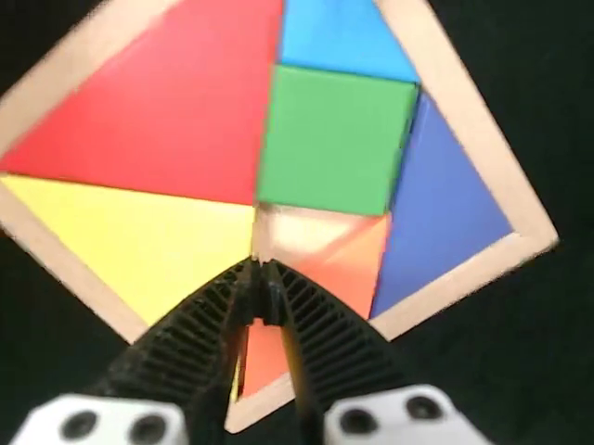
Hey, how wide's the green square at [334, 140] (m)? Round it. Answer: 0.04
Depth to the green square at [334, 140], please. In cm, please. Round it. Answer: 11
